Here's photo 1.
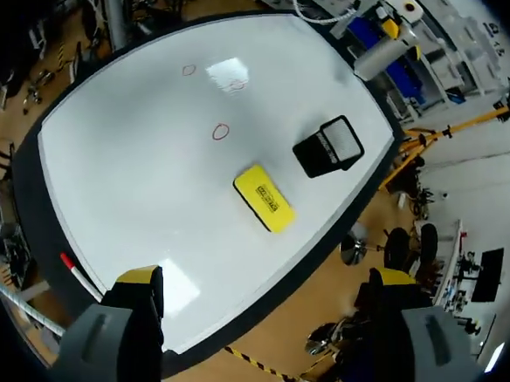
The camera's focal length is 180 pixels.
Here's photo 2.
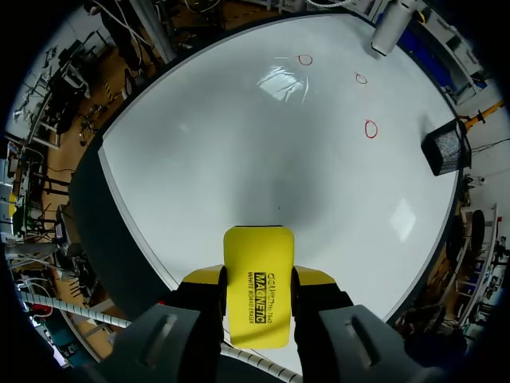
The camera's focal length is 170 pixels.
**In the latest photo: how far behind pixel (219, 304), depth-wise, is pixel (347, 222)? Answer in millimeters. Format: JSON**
{"answer_mm": 118}

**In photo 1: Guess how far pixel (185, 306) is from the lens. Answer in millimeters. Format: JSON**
{"answer_mm": 251}

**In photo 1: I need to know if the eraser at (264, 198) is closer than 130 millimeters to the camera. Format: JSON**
{"answer": false}

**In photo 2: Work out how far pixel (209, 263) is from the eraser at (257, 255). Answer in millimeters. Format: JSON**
{"answer_mm": 105}

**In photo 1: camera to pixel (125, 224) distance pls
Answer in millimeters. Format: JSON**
{"answer_mm": 240}

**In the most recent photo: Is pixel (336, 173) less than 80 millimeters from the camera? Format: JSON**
{"answer": false}

